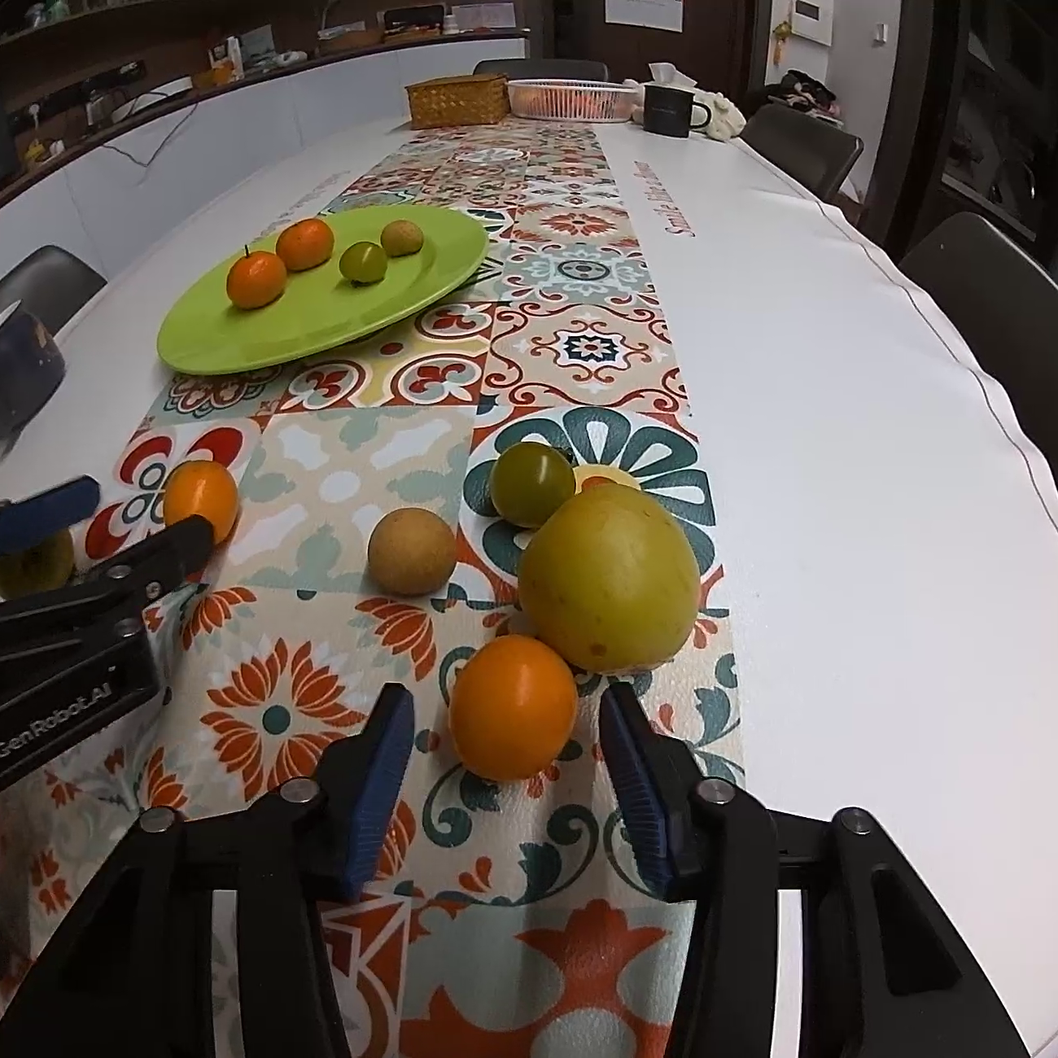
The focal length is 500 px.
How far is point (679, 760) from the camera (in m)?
0.082
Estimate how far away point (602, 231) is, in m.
0.312
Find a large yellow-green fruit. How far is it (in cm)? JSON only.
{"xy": [609, 570], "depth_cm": 11.3}
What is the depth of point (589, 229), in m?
0.313
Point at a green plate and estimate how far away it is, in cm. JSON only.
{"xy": [207, 336], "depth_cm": 24.7}
